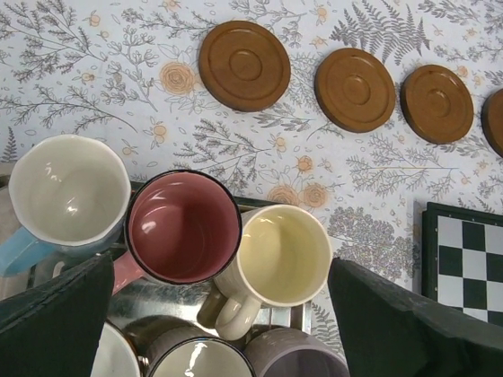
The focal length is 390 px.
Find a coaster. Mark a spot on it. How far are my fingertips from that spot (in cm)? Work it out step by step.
Where the fingertips would meet: pixel (220, 268), depth ~ 14.9 cm
Coaster: pixel (244, 65), depth ~ 44.8 cm
Forward = object depth - fingertip depth = 44.8 - 14.9 = 29.9 cm
Right of the fingertips ~ 2.3 cm
Down from the fingertips ~ -19.8 cm
Distance = sqrt(forward**2 + right**2 + down**2) = sqrt(29.9**2 + 2.3**2 + (-19.8)**2) = 35.9 cm
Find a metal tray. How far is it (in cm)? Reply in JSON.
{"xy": [149, 301], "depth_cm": 38.4}
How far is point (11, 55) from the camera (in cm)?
38.9
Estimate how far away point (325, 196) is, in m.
0.455
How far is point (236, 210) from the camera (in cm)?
29.7
